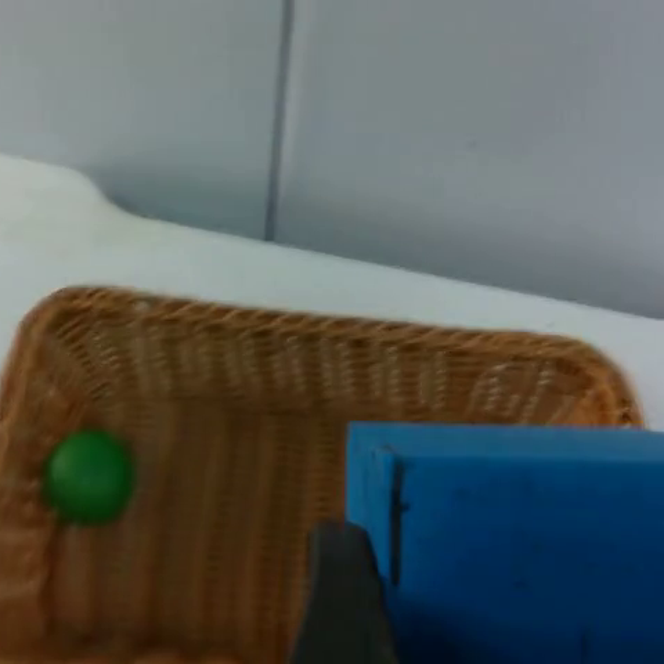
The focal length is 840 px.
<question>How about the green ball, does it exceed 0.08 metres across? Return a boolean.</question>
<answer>False</answer>
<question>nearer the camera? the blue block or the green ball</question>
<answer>The blue block</answer>
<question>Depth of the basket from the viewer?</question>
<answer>0.448 metres</answer>
